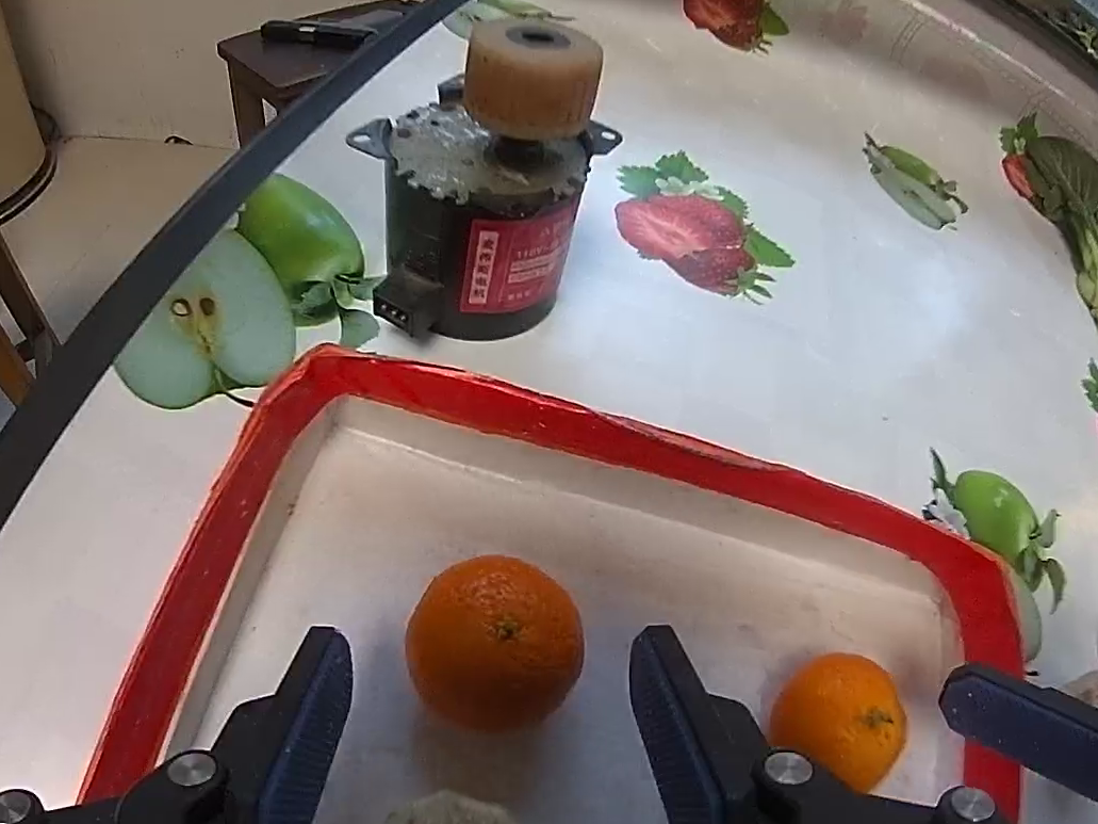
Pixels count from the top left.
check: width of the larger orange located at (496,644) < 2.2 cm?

no

